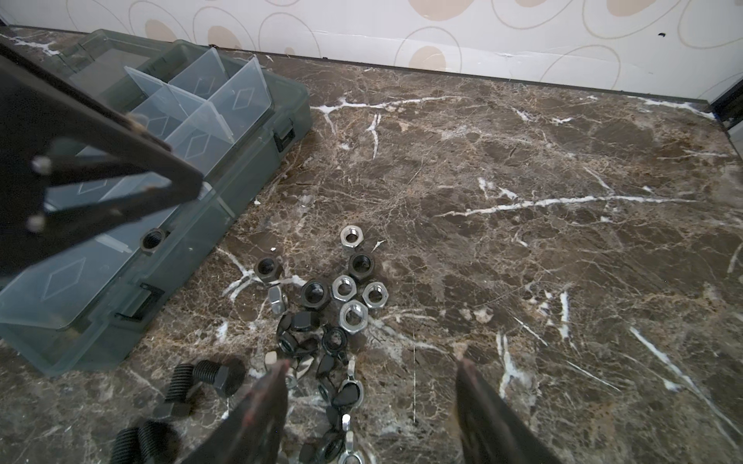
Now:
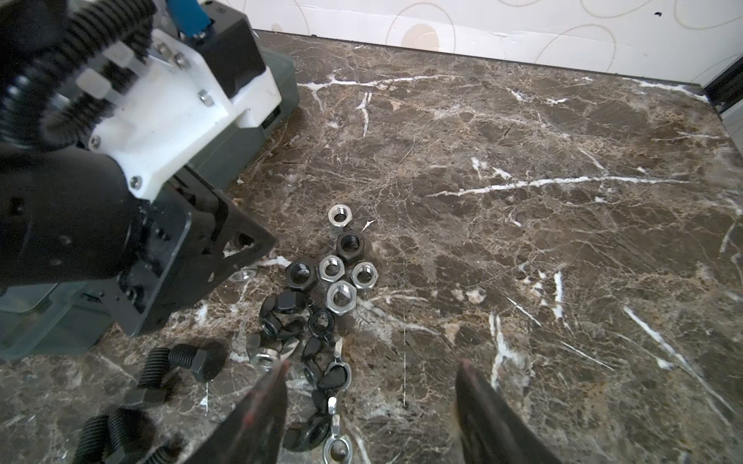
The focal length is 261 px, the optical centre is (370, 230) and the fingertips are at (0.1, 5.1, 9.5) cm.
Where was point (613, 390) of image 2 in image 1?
[620, 411]
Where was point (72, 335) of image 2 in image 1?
[105, 351]
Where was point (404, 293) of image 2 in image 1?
[413, 312]
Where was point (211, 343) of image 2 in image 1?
[231, 359]
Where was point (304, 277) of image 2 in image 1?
[318, 296]
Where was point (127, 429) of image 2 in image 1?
[155, 440]
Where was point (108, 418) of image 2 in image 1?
[138, 430]
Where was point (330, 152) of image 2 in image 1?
[341, 173]
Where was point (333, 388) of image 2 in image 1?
[347, 405]
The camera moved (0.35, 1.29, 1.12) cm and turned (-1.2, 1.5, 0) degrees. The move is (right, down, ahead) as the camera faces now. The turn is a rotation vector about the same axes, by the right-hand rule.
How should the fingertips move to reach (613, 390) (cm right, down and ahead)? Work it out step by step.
Same point in image 1: (620, 411)
Lens distortion: small
Without the rotation = (620, 411) rotated by (1.2, -1.5, 0) degrees = (604, 399)
Shift in x = 604 − 613 = -9 px, too small to triangulate
Depth ≈ 19.1 cm
Right of the camera ≈ 17.9 cm
Down from the camera ≈ 11.0 cm
From the fingertips = (right, down, depth) − fingertips = (17.9, 11.0, 19.1) − (0.1, 5.1, 9.5) = (17.8, 5.9, 9.6) cm
Between the fingers? no
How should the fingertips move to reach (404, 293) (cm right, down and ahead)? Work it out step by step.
Same point in image 1: (413, 312)
Lens distortion: small, but non-square pixels can throw off triangulation
Depth ≈ 21.9 cm
Right of the camera ≈ 2.9 cm
Down from the camera ≈ 5.0 cm
From the fingertips = (right, down, depth) − fingertips = (2.9, 5.0, 21.9) − (0.1, 5.1, 9.5) = (2.8, -0.1, 12.4) cm
Between the fingers? no
